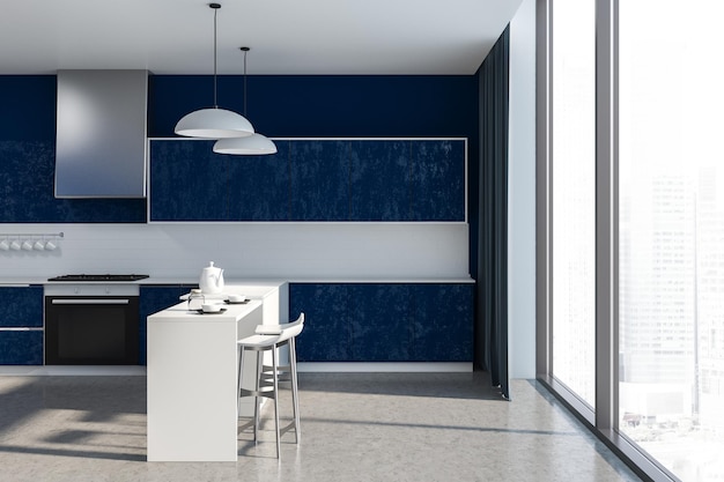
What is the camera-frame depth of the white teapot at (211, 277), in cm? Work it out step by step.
Edge pixels: (211, 261), (211, 294)
Real span parallel to the image plane ~ 24.1 cm
Span in the image = 294 - 261 = 33 px
Focal length ~ 710 px
Depth = focal length * real span / span in the image = 710 * 24.1 / 33 = 518.5 cm
